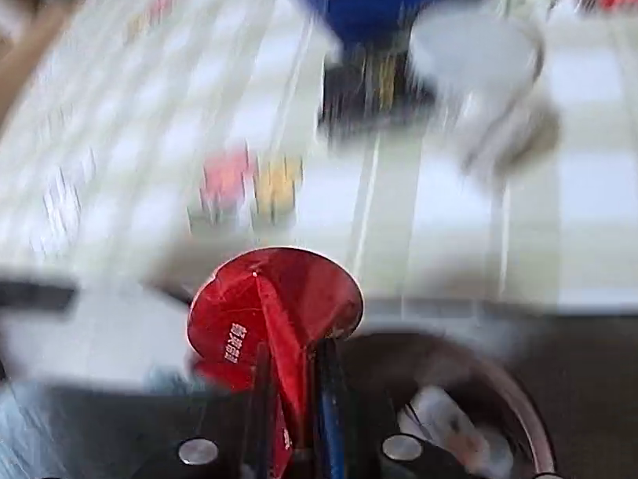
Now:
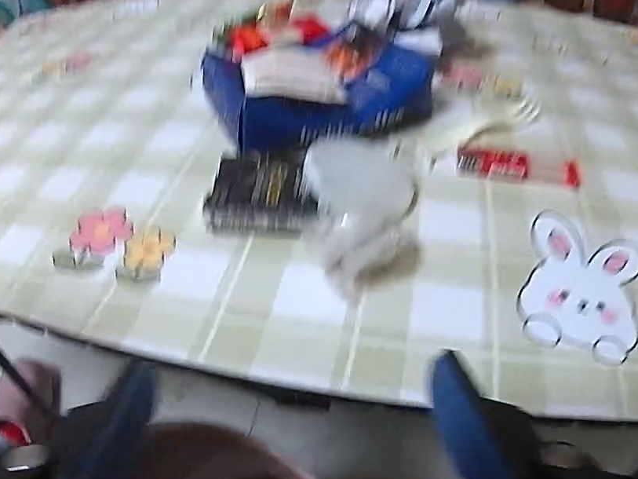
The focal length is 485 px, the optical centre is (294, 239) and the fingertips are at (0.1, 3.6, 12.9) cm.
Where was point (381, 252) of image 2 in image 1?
[516, 134]
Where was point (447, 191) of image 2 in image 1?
[574, 38]
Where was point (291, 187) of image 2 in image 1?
[402, 82]
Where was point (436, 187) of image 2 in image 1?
[561, 36]
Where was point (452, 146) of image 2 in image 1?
out of view
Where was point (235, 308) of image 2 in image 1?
[376, 229]
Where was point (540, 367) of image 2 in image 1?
out of view
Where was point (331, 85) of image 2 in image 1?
out of view
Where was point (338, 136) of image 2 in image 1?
[440, 3]
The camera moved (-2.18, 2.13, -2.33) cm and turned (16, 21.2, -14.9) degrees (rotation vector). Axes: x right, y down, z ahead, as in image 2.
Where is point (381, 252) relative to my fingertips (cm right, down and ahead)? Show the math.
Match in image 1: (516, 134)
Lens distortion: too large to triangulate
Depth ≈ 24.2 cm
Right of the camera = (x - centre x) * depth / focal length = (381 - 294) * 24.2 / 485 = 4.3 cm
Down from the camera = (y - centre y) * depth / focal length = (252 - 239) * 24.2 / 485 = 0.6 cm
Offset = (right, down, depth) - fingertips = (4.3, 0.6, 24.2) - (0.1, 3.6, 12.9) = (4.2, -3.0, 11.3) cm
If I closed now, would that point be between the fingertips? no
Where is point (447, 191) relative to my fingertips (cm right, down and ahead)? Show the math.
Match in image 1: (574, 38)
Lens distortion: too large to triangulate
Depth ≈ 28.4 cm
Right of the camera ≈ 9.3 cm
Down from the camera ≈ -2.9 cm
Offset = (right, down, depth) - fingertips = (9.3, -2.9, 28.4) - (0.1, 3.6, 12.9) = (9.2, -6.5, 15.5) cm
If I closed now, would that point be between the fingertips? no
